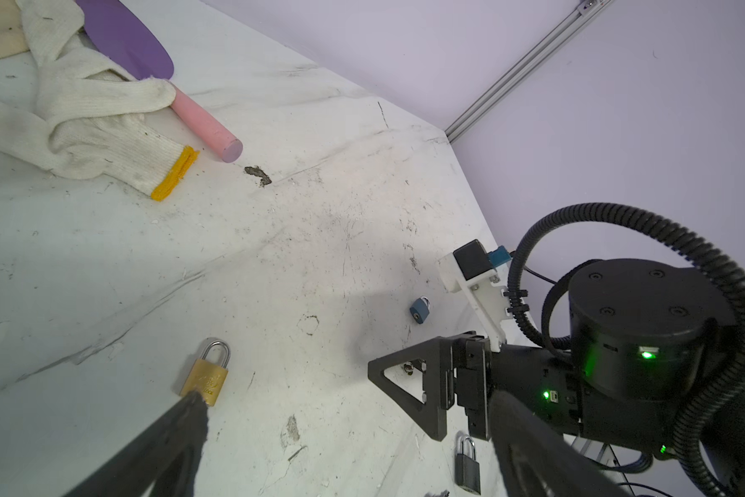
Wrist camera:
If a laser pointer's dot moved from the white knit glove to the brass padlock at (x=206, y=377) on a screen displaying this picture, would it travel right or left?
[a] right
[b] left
[a] right
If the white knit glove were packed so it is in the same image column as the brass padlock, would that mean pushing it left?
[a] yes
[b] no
[b] no
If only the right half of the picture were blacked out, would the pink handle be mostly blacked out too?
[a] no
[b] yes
[a] no
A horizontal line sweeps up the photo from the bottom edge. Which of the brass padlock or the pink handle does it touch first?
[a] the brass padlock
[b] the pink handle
[a] the brass padlock
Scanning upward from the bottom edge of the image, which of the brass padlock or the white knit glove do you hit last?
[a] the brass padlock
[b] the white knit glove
[b] the white knit glove
